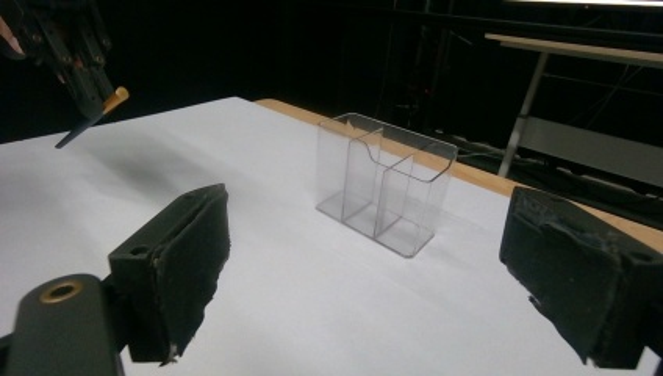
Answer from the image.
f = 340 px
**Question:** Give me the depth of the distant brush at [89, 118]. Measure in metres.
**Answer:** Approx. 0.30 metres

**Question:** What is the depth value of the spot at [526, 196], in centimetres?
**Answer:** Approx. 8 centimetres

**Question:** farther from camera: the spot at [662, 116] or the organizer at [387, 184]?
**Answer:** The spot at [662, 116]

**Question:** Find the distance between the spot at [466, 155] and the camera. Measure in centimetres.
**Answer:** Approx. 201 centimetres

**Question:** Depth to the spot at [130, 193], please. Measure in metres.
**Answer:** Approx. 0.40 metres

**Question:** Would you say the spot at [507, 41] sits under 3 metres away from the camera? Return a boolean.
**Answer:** True

